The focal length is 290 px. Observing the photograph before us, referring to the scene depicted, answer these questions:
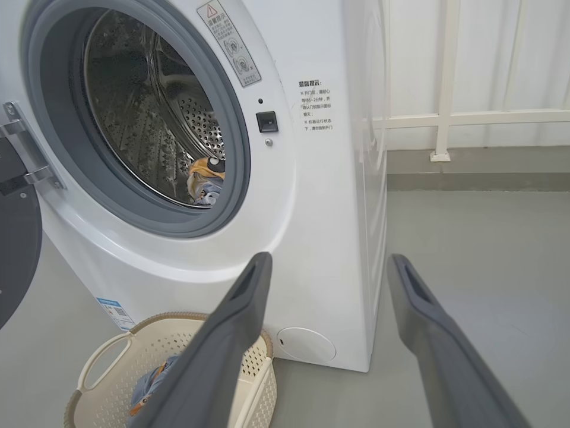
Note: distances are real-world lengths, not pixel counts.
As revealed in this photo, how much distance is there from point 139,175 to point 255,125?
1.081ft

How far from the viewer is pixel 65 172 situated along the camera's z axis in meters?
0.493

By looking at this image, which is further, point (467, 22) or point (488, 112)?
point (488, 112)

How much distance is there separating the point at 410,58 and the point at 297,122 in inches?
31.40

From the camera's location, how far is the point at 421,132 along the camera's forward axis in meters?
0.996

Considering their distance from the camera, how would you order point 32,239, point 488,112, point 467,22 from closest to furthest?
1. point 32,239
2. point 467,22
3. point 488,112

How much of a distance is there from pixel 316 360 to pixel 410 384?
6.60 inches

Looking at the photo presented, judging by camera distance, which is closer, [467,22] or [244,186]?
[244,186]

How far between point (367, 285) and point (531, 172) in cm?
79.6

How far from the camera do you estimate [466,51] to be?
80.4cm

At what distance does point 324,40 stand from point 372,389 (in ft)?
1.731

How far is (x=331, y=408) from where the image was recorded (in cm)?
47.8

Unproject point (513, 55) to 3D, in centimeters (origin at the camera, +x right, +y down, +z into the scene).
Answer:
(67.0, -46.8, 75.4)

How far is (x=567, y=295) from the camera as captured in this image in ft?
1.714

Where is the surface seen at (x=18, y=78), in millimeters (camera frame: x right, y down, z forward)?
(-361, -184, 414)

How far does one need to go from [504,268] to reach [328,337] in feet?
1.558

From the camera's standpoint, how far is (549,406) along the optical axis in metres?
0.387

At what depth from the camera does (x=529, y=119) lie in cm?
82.2

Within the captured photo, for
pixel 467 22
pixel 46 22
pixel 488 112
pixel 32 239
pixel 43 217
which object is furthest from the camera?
pixel 488 112

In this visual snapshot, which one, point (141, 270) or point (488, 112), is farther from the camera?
point (488, 112)

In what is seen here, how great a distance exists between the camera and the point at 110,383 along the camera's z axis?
0.504 metres

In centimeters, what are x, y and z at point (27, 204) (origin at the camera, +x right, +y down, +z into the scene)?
(-39.2, -1.5, 47.2)

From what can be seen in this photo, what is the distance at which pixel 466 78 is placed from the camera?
0.842m
